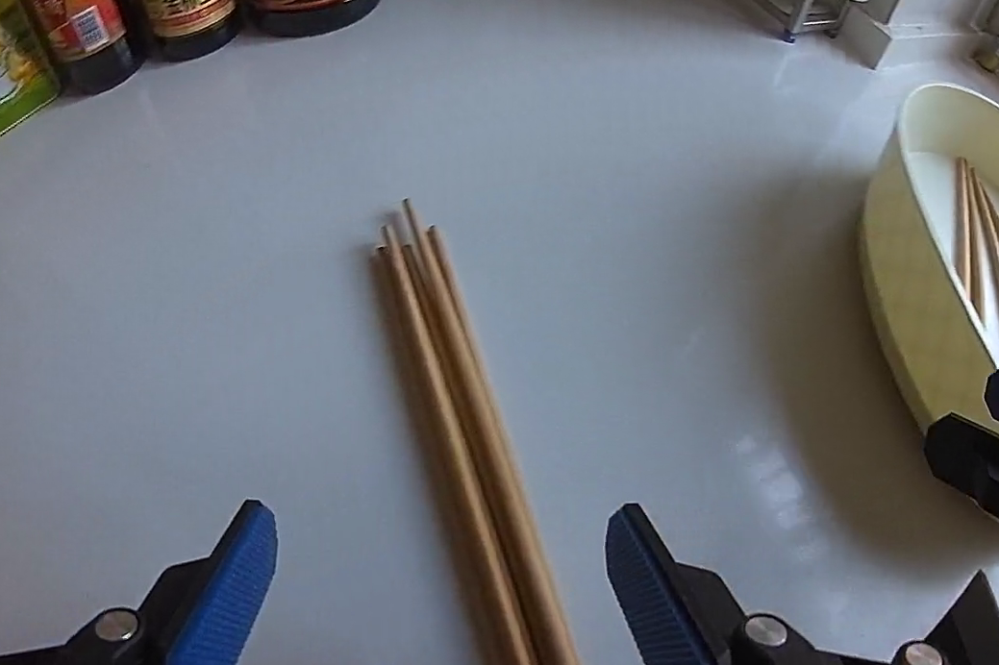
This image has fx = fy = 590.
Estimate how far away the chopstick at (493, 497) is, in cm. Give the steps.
Actual size ≈ 2.4 cm
Edge pixels: (462, 508), (525, 488)
Apparent size = √((525 − 462)² + (508 − 488)²) = 66 px
Depth = focal length × actual size ÷ apparent size = 590 × 2.4 ÷ 66 = 21.5 cm
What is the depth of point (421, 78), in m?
0.330
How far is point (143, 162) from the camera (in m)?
0.305
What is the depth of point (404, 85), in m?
0.327
